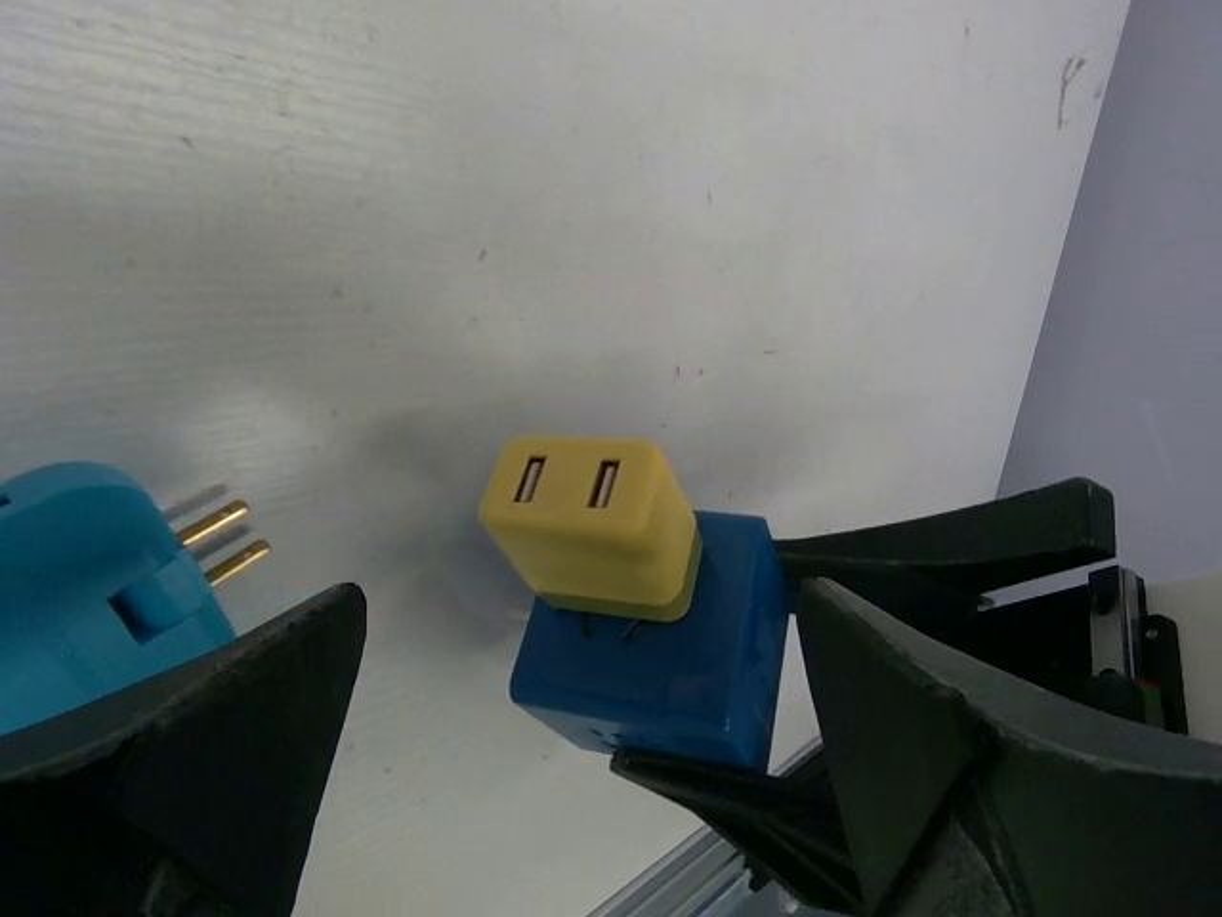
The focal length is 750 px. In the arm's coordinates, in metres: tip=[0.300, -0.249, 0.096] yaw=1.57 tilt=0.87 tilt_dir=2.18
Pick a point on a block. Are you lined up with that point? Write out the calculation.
Block: at (690, 686)
Spot straight below the gripper: (513, 548)
Error right in the image ≈ 0.029 m
Error up in the image ≈ -0.038 m
Image right, in the arm's axes = (cos(yaw), sin(yaw)) = (cos(1.57), sin(1.57)) = (0.001, 1.000)
Image up, in the arm's axes = (-sin(yaw), cos(yaw)) = (-1.000, 0.001)
Move = error right × image right + error up × image up = 0.029 × (0.001, 1.000) + (-0.038) × (-1.000, 0.001) = (0.038, 0.029) m
New position = tip + move = (0.300, -0.249) + (0.038, 0.029) = (0.338, -0.220) m
Distance to move = √(0.038² + 0.029²) = 0.048 m
Lined up (within 0.02 m)? 0.048 ≥ 0.02, so no
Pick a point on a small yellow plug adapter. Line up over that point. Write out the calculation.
Small yellow plug adapter: at (592, 516)
Spot straight below the gripper: (513, 548)
Error right in the image ≈ 0.008 m
Error up in the image ≈ 0.010 m
Image right, in the arm's axes = (cos(yaw), sin(yaw)) = (cos(1.57), sin(1.57)) = (0.001, 1.000)
Image up, in the arm's axes = (-sin(yaw), cos(yaw)) = (-1.000, 0.001)
Move = error right × image right + error up × image up = 0.008 × (0.001, 1.000) + 0.010 × (-1.000, 0.001) = (-0.010, 0.008) m
New position = tip + move = (0.300, -0.249) + (-0.010, 0.008) = (0.290, -0.241) m
Distance to move = √((-0.010)² + 0.008²) = 0.013 m
Lined up before moving (within 0.02 m)? 0.013 < 0.02, so yes
